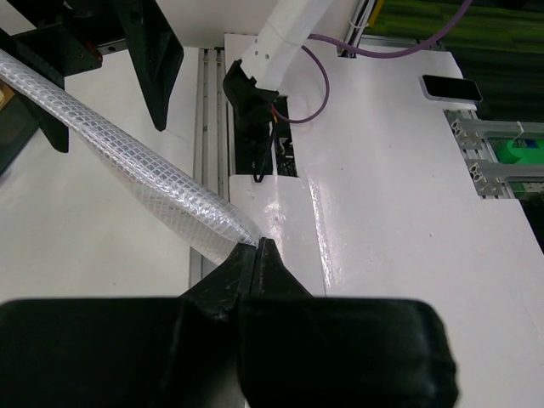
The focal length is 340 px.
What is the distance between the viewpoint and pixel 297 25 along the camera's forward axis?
1.462 feet

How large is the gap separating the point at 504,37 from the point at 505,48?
131 mm

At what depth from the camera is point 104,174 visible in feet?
1.91

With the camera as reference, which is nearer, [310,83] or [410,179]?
[410,179]

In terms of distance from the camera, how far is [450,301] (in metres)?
0.57

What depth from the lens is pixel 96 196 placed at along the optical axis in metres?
0.56

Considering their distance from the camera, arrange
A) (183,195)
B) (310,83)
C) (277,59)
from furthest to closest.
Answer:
(310,83) > (277,59) > (183,195)

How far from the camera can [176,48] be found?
286mm

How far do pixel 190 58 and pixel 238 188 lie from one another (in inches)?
14.02

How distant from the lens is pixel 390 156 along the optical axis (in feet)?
2.28

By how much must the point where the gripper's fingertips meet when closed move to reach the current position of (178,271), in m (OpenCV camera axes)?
(-0.140, 0.084, 0.374)

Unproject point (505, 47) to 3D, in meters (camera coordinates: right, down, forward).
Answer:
(1.666, -1.143, 2.357)

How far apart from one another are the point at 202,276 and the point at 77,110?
41.9cm

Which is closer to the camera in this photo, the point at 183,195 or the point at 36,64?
the point at 183,195

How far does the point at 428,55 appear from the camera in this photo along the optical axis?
88.1 cm

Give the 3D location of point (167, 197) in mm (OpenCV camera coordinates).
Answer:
(-40, -4, 129)

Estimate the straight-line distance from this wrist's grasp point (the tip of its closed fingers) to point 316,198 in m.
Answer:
0.48

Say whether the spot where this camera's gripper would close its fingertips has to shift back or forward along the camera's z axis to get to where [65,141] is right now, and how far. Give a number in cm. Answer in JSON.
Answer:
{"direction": "forward", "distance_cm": 13.3}

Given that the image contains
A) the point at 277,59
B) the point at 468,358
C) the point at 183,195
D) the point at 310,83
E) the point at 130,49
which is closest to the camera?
the point at 183,195

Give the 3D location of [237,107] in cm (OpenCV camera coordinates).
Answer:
(-5.7, -16.5, 55.1)

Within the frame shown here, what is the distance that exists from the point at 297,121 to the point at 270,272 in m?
0.63

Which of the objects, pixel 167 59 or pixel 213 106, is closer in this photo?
pixel 167 59

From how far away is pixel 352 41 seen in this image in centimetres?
78.7

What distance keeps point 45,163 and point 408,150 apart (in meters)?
0.70

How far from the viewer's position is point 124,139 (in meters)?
0.13

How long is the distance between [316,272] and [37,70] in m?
0.44

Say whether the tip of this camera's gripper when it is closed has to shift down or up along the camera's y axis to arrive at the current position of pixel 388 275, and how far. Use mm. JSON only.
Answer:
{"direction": "down", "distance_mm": 101}
